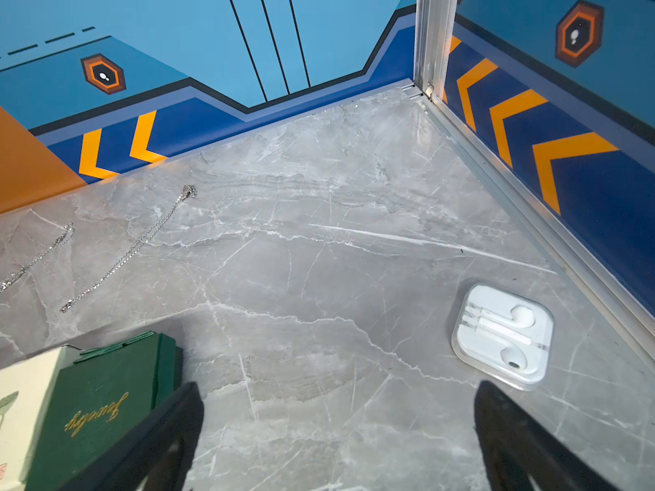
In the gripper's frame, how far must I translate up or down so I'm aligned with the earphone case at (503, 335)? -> It's 6.2 cm down.
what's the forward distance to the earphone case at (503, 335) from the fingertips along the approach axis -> I'd say 9.0 cm.
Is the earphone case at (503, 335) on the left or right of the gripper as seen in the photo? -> Right.
